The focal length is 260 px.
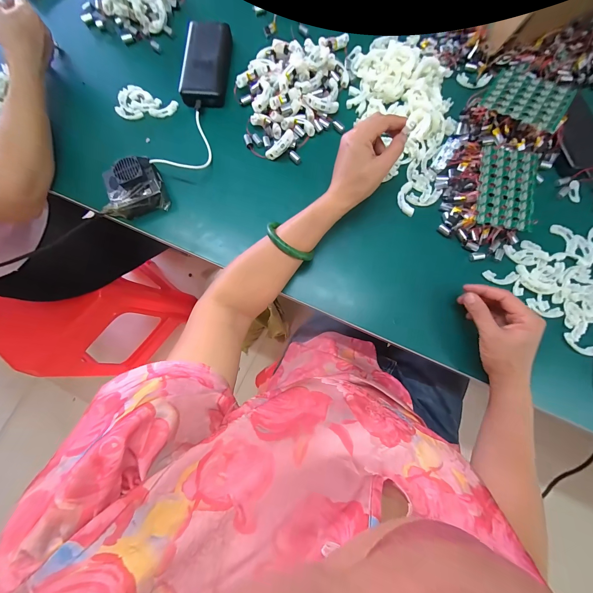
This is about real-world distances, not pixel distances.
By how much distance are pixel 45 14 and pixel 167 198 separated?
1.667 feet

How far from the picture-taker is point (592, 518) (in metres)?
1.093

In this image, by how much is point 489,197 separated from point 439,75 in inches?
10.12

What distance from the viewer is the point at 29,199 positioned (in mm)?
412

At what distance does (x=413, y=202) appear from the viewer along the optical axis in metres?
0.420

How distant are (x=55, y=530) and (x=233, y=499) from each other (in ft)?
0.291

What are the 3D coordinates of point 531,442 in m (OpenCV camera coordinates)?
(0.287, 0.179, 0.317)

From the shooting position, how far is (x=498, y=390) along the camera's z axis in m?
0.347

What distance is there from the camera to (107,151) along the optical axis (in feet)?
1.792

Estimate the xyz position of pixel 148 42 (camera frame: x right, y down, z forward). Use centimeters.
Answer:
(-27.9, -47.8, 48.9)

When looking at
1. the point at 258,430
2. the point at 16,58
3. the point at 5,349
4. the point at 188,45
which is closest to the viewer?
the point at 258,430

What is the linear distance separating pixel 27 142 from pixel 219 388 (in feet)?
1.600

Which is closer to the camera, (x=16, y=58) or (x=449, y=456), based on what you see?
(x=449, y=456)

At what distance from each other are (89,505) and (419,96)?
61.6cm

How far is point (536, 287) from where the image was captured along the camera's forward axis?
1.259ft

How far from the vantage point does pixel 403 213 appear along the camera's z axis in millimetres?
421

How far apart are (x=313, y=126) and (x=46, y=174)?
445 millimetres

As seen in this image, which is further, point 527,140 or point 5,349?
point 5,349

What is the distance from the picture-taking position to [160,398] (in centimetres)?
18.5

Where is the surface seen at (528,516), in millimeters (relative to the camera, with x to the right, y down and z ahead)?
(278, 263, 311)

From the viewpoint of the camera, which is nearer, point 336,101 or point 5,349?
point 336,101

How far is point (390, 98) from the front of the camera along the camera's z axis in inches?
17.86

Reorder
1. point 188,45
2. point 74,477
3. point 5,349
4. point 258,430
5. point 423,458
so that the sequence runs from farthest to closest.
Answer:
point 5,349
point 188,45
point 423,458
point 258,430
point 74,477
